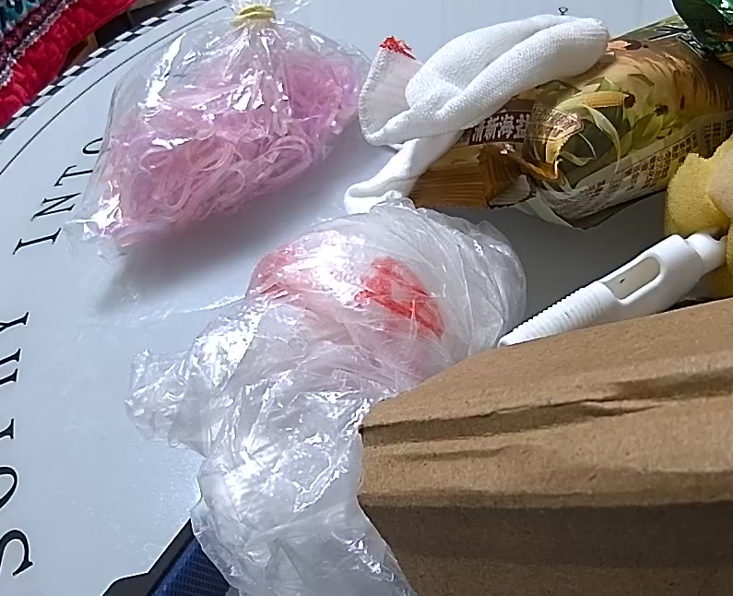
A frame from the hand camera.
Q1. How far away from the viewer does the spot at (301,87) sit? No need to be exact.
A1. around 7in

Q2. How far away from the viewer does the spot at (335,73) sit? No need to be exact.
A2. around 7in

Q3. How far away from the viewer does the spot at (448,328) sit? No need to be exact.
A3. around 4in

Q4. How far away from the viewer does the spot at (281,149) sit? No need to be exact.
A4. around 7in

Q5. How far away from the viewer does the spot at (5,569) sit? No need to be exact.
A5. around 5in

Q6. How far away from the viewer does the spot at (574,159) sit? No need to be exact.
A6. around 5in

